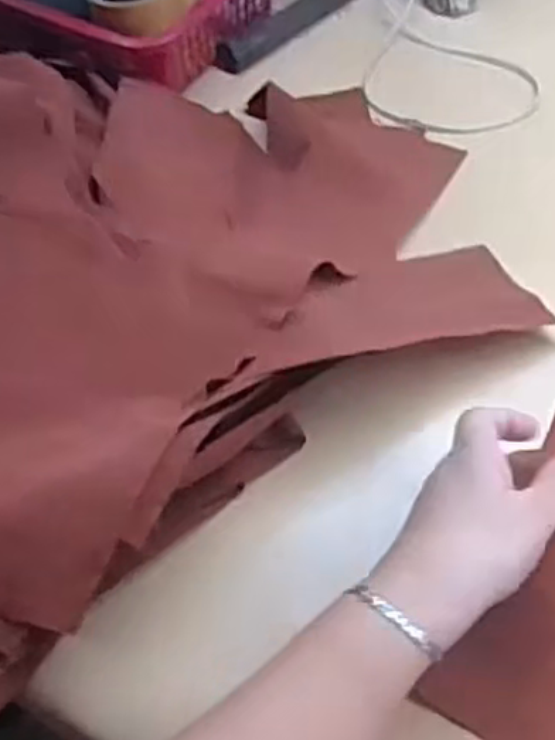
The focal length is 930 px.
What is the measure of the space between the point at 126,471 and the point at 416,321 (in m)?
0.182

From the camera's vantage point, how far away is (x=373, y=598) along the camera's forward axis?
0.374 metres

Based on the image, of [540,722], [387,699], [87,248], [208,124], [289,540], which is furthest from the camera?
[208,124]

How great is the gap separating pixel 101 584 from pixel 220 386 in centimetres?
11.5

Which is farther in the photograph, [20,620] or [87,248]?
[87,248]

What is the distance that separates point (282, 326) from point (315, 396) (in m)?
0.049

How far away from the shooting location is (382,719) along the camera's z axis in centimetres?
36.2

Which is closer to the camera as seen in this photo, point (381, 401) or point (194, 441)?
point (194, 441)

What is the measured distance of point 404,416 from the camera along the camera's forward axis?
527 millimetres

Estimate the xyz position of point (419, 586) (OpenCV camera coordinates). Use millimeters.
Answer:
(58, 88, 377)

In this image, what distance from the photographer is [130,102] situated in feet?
2.193

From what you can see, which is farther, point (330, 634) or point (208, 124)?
point (208, 124)

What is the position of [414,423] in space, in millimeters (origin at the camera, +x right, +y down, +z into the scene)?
(78, 30, 524)

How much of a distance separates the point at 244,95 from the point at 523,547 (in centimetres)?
45.0

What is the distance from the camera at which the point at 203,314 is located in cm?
54.7

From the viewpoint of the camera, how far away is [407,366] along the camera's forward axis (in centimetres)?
54.4

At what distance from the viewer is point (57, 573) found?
441 mm

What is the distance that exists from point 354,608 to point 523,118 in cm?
43.4

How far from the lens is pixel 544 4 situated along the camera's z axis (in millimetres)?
822

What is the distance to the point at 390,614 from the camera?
1.214ft

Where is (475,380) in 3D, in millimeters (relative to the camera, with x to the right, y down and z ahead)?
(115, 6, 537)

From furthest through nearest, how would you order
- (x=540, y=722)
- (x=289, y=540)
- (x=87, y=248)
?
1. (x=87, y=248)
2. (x=289, y=540)
3. (x=540, y=722)

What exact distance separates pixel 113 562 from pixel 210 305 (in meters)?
0.172
